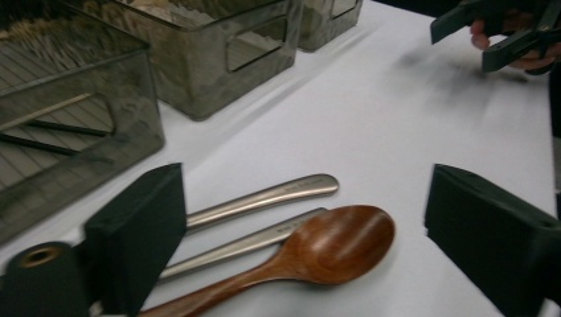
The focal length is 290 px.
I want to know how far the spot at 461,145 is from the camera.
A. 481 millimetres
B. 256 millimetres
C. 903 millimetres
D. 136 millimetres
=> B. 256 millimetres
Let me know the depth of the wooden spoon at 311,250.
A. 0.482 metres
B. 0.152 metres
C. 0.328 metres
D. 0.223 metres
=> B. 0.152 metres
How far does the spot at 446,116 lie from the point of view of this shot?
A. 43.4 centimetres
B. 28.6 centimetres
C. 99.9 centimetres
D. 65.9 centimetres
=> B. 28.6 centimetres
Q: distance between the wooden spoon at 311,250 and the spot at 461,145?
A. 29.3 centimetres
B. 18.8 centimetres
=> B. 18.8 centimetres
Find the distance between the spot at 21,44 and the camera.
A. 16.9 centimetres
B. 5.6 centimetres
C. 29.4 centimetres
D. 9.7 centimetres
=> C. 29.4 centimetres
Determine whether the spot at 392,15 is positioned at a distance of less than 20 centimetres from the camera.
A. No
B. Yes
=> A. No
